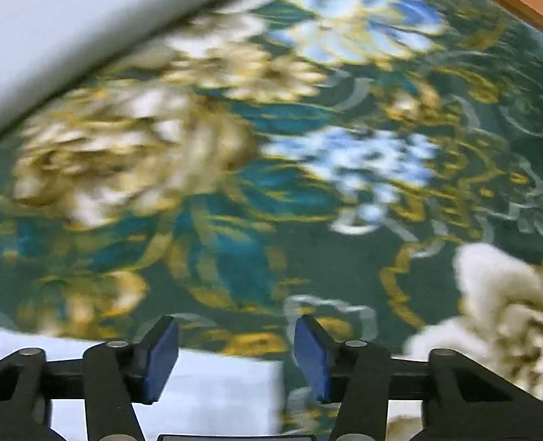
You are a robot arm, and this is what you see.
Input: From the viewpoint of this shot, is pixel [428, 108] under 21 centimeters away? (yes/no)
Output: no
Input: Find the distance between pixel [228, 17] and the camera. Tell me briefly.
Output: Around 42.5 centimeters.
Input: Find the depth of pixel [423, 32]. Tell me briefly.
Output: The camera is 38.6 centimeters from pixel [423, 32].
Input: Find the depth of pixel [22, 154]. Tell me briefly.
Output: Pixel [22, 154] sits about 34.8 centimeters away.
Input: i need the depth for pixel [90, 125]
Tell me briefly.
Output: It's roughly 35.4 centimeters from the lens.
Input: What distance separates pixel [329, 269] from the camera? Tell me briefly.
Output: It's about 26.7 centimeters away.
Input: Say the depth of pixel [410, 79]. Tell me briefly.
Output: Roughly 35.0 centimeters.
